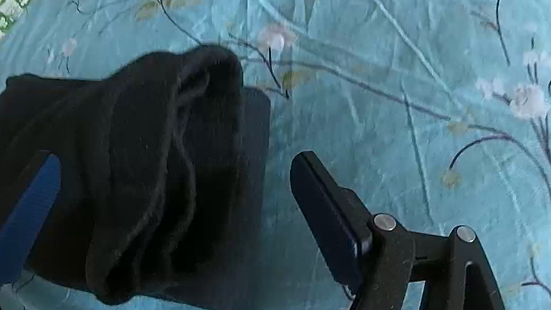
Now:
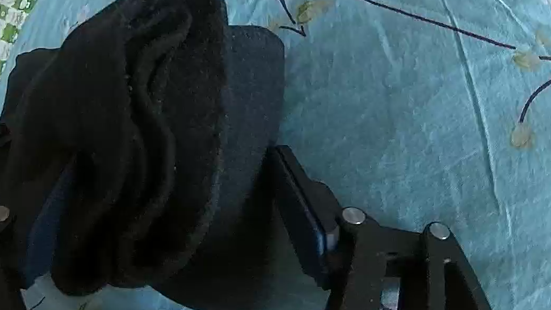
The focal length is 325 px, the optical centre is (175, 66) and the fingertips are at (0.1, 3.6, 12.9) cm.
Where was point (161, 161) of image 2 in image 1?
[184, 190]
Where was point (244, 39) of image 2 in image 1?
[249, 98]
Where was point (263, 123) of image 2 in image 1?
[257, 164]
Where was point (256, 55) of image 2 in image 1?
[255, 111]
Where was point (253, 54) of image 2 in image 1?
[253, 110]
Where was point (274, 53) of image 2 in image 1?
[265, 111]
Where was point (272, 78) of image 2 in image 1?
[263, 129]
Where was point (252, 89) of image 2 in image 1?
[251, 137]
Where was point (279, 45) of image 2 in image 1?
[268, 104]
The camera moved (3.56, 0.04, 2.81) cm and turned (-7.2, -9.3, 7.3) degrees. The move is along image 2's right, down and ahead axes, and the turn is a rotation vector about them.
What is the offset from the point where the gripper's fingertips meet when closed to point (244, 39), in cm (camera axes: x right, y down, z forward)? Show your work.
Match in image 1: (249, 98)
Lens distortion: small
With the camera's turn undone = (249, 98) rotated by (7.2, 9.3, -7.3) degrees = (308, 44)
Shift in x = 308 - 244 = 64 px
Pixels from centre = 308 - 175 = 133 px
Depth = (focal length * move right - pixels from centre * move ahead) / shift = (325 * 3.56 - 133 * 2.81) / 64 = (1157 - 373.73) / 64 = 783.27 / 64 = 12.2 cm
Right of the camera = (x - centre x) * depth / focal length = (244 - 175) * 12.2 / 325 = 2.6 cm
Down from the camera = (y - centre y) * depth / focal length = (39 - 66) * 12.2 / 325 = -1.0 cm
Offset = (right, down, depth) - fingertips = (2.6, -1.0, 12.2) - (0.1, 3.6, 12.9) = (2.5, -4.6, -0.7) cm
Is that point where the fingertips would close? no
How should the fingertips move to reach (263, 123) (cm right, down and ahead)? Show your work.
Match in image 1: (257, 164)
Lens distortion: small
With the camera's turn undone = (257, 164) rotated by (7.2, 9.3, -7.3) degrees = (323, 110)
Shift in x = 323 - 263 = 60 px
Pixels from centre = 323 - 175 = 148 px
Depth = (focal length * move right - pixels from centre * move ahead) / shift = (325 * 3.56 - 148 * 2.81) / 60 = (1157 - 415.88) / 60 = 741.12 / 60 = 12.4 cm
Right of the camera: about 3.5 cm
Down from the camera: about 2.3 cm
Offset = (right, down, depth) - fingertips = (3.5, 2.3, 12.4) - (0.1, 3.6, 12.9) = (3.4, -1.3, -0.5) cm
Is that point where the fingertips would close? maybe
